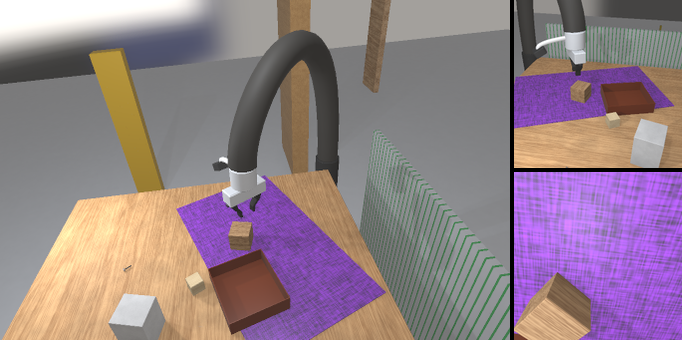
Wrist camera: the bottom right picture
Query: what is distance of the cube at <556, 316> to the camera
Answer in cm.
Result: The distance from the camera to the cube at <556, 316> is 14.7 cm.
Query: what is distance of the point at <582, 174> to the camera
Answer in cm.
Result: The distance from the camera to the point at <582, 174> is 16.5 cm.
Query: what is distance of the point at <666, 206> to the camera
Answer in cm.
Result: The distance from the camera to the point at <666, 206> is 17.9 cm.
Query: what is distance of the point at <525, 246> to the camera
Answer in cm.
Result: The distance from the camera to the point at <525, 246> is 18.3 cm.
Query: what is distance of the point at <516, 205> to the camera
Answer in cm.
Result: The distance from the camera to the point at <516, 205> is 16.9 cm.
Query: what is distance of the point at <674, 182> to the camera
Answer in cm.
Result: The distance from the camera to the point at <674, 182> is 17.2 cm.
